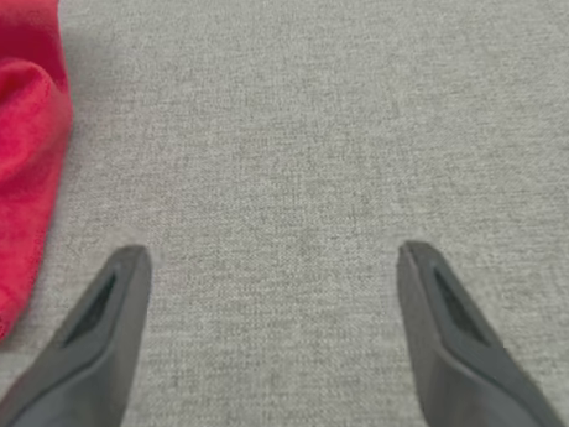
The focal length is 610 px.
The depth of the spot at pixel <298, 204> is 16.7 centimeters.
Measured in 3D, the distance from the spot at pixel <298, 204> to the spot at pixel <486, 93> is 7.5 centimeters.
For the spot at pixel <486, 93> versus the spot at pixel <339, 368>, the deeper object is the spot at pixel <486, 93>.
